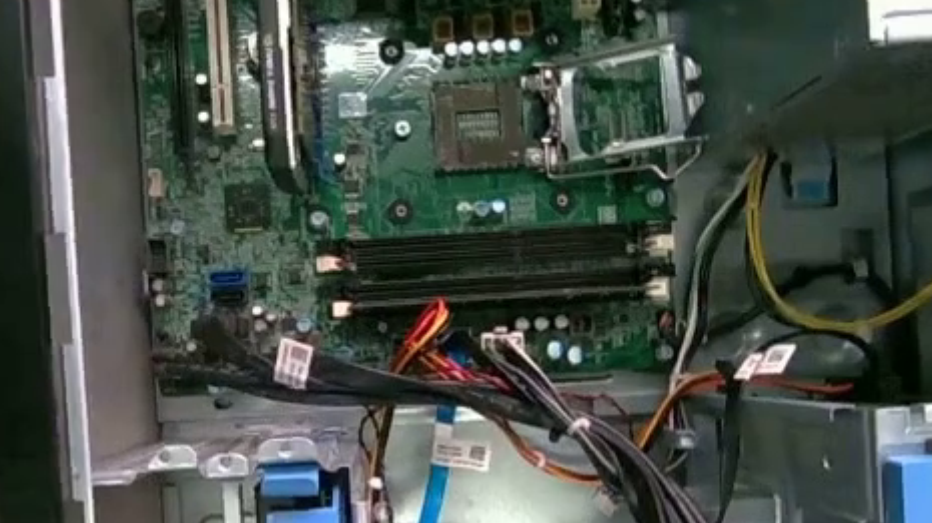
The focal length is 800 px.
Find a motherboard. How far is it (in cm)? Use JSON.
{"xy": [417, 99], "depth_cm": 37.0}
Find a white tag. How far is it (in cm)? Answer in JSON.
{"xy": [291, 365], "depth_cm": 30.1}
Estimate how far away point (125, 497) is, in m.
0.33
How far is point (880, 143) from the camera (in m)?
0.34
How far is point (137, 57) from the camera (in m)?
0.37
